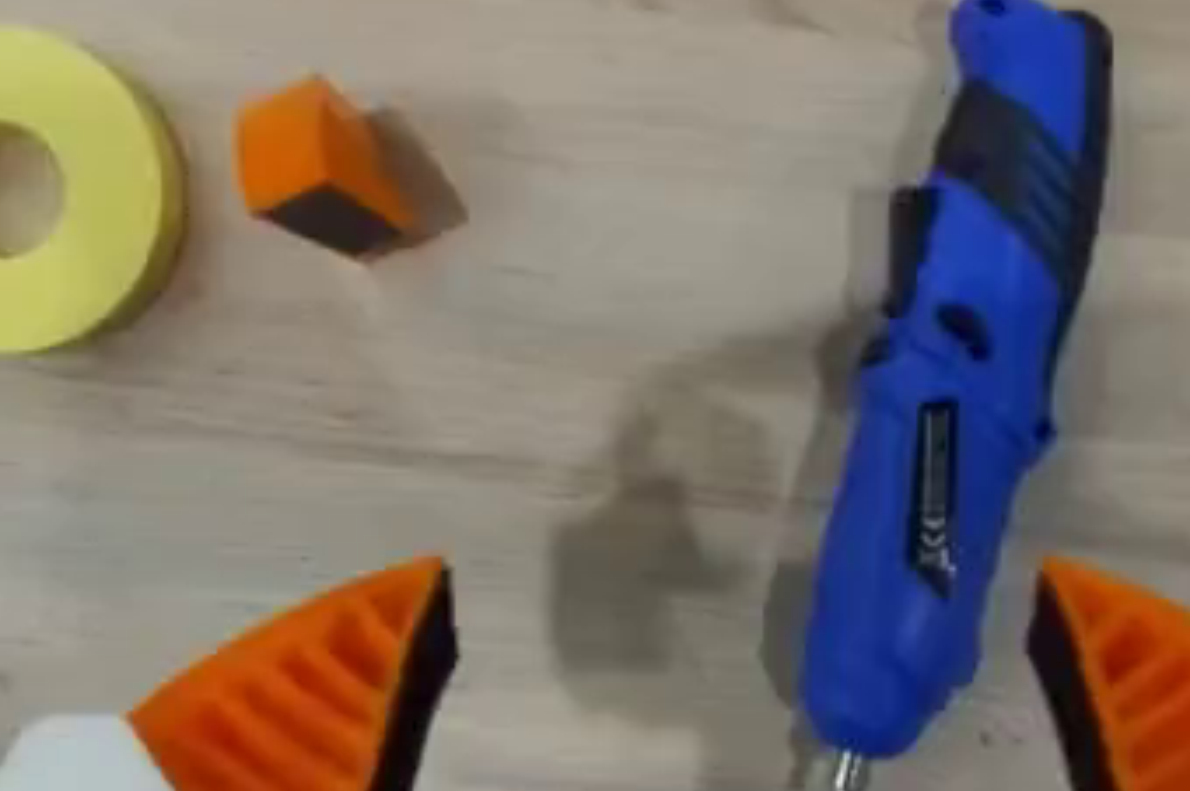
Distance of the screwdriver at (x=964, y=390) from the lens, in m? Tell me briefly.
Along the camera's viewing axis, the screwdriver at (x=964, y=390) is 0.327 m out.
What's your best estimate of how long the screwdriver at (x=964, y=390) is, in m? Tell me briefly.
Measured end to end, the screwdriver at (x=964, y=390) is approximately 0.199 m.
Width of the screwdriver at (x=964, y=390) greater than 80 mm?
No
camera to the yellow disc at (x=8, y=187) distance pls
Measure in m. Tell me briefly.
In camera coordinates, the yellow disc at (x=8, y=187) has a depth of 0.361 m.
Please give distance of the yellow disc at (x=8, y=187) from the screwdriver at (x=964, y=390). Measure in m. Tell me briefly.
The Euclidean distance from the yellow disc at (x=8, y=187) to the screwdriver at (x=964, y=390) measures 0.272 m.
